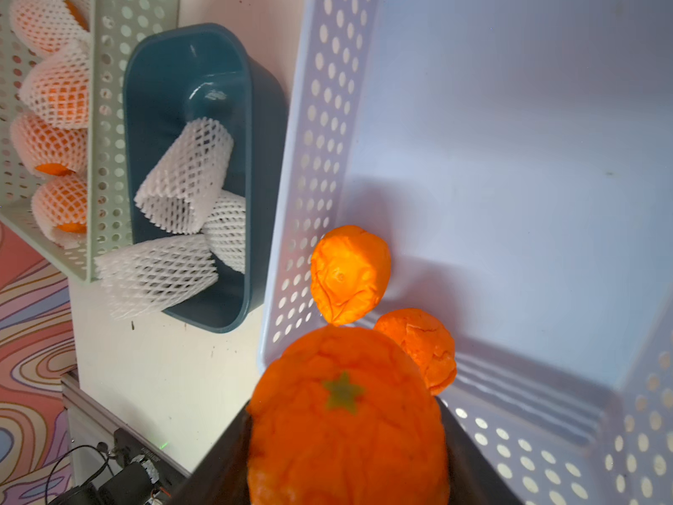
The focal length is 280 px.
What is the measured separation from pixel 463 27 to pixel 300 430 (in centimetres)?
25.1

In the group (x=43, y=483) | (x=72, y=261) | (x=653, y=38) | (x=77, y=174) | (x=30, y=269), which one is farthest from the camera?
(x=43, y=483)

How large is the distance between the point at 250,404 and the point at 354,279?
136 millimetres

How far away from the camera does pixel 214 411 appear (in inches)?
15.87

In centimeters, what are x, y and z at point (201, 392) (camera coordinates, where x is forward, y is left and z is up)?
(41.1, 19.1, -18.6)

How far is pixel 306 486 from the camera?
64mm

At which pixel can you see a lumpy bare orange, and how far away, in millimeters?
[345,428], 69 millimeters

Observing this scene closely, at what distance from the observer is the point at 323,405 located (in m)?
0.072

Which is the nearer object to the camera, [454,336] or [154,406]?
[454,336]

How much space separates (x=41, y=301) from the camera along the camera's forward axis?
58.0 centimetres

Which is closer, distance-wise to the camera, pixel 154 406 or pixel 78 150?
pixel 78 150

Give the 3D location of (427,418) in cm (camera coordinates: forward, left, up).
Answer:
(7.5, -2.5, -4.1)

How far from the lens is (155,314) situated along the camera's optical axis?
436mm

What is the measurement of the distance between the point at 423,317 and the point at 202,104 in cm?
31.5

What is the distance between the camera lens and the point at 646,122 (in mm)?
162

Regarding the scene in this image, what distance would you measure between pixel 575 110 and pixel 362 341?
0.675 ft

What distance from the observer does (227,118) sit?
0.311m

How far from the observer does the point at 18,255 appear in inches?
21.26
